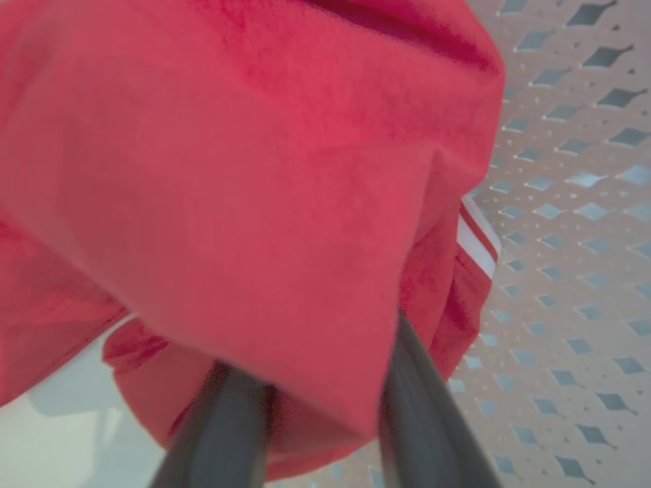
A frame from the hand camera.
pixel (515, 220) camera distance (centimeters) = 12.9
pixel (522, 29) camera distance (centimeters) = 8.8
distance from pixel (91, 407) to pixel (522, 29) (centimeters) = 21.3
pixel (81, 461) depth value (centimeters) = 15.1
